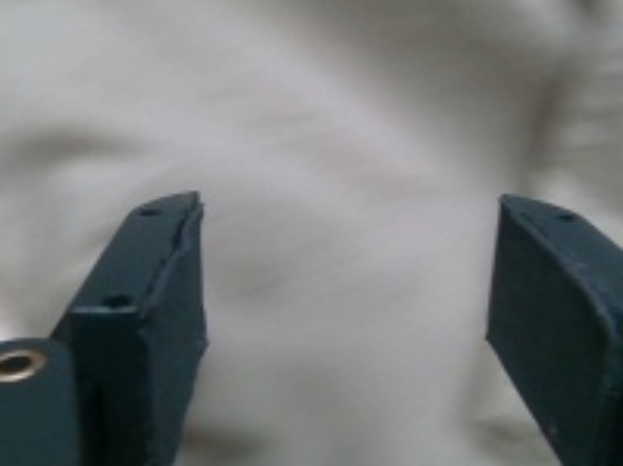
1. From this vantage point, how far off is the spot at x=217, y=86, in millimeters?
I'd say 186 millimeters.
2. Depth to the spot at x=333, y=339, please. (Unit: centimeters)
Around 15.2 centimeters.
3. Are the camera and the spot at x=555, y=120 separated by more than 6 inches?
Yes
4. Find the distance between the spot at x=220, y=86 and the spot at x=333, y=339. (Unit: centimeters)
Close to 7.9 centimeters.
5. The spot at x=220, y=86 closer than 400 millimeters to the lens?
Yes
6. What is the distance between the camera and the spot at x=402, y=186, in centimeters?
Approximately 17.9 centimeters.
